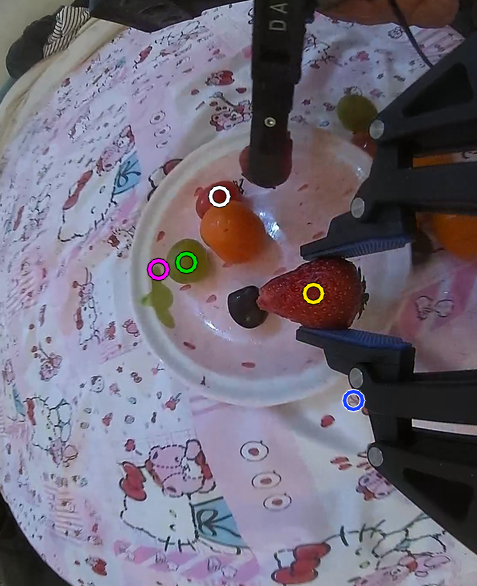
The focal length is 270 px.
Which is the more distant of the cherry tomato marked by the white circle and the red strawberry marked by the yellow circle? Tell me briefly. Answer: My answer is the cherry tomato.
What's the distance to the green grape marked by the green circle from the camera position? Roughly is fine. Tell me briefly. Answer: 181mm or so.
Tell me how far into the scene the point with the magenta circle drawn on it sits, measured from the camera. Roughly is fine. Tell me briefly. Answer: Roughly 203mm from the viewpoint.
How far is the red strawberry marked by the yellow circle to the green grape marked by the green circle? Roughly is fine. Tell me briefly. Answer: Roughly 106mm.
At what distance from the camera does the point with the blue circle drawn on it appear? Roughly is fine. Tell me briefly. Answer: The point with the blue circle drawn on it sits about 134mm away.
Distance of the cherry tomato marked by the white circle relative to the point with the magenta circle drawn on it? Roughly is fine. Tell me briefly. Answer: I'd say 74mm.
